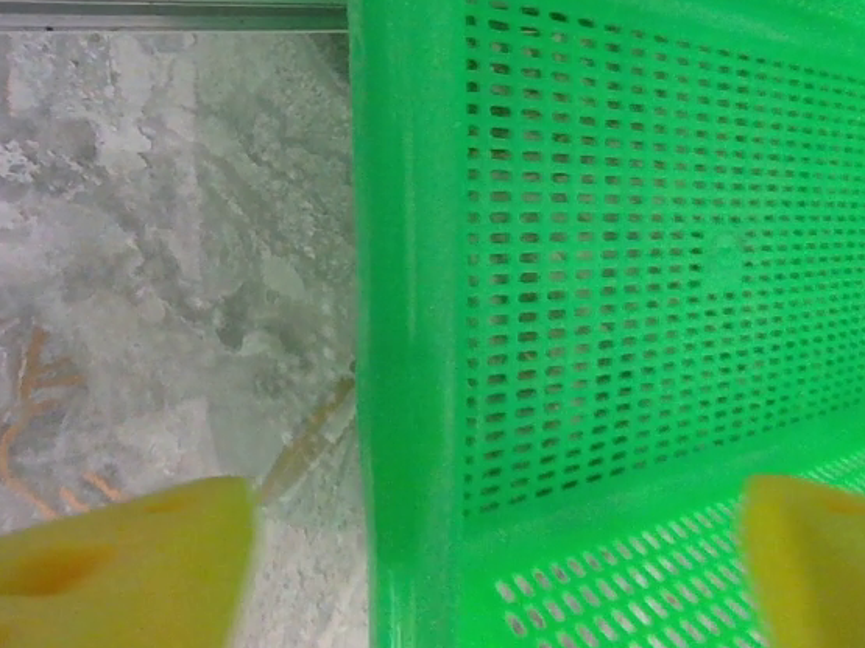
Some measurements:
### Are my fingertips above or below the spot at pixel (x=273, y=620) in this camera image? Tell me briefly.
The fingertips appear above the spot at pixel (x=273, y=620) in the camera image.

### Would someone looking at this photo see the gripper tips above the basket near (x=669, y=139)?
No.

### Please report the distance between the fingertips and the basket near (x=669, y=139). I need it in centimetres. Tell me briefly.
The gap between the jaw tips and the basket near (x=669, y=139) is about 18.0 centimetres.

